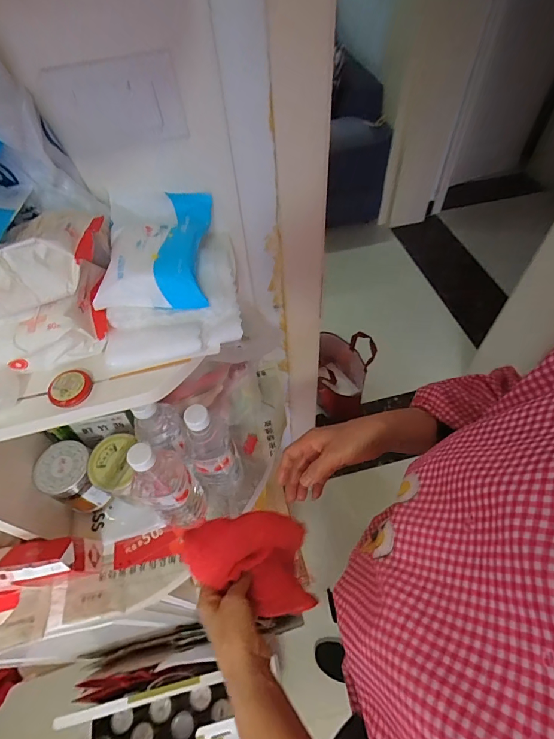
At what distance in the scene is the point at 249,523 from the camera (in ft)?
1.476

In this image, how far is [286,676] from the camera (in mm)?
1136

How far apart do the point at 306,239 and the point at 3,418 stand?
17.20 inches

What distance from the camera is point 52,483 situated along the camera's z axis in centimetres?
54.8

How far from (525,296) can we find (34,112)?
153.2 centimetres

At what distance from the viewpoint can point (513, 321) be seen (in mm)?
1484

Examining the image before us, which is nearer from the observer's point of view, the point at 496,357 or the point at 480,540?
the point at 480,540

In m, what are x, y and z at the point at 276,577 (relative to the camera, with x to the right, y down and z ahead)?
(-0.001, 0.242, 0.445)

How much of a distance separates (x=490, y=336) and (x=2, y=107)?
1.645 meters

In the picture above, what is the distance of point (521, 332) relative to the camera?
4.989 ft

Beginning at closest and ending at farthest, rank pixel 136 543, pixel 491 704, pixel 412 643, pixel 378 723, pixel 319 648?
pixel 491 704, pixel 412 643, pixel 378 723, pixel 136 543, pixel 319 648

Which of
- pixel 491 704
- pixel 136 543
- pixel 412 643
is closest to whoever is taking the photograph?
pixel 491 704

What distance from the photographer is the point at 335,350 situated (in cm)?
161.4

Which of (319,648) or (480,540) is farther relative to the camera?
(319,648)

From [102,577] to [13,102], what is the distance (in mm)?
602

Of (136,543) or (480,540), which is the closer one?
(480,540)

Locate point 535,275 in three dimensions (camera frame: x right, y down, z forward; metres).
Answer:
(0.891, -0.325, 1.316)

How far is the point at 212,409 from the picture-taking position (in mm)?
643

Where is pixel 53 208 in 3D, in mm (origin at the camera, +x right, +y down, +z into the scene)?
(-237, -171, 405)

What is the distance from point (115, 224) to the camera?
1.396 ft

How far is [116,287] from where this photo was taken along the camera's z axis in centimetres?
38.4

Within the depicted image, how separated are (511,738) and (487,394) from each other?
323 mm

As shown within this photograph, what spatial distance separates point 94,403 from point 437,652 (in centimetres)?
33.2
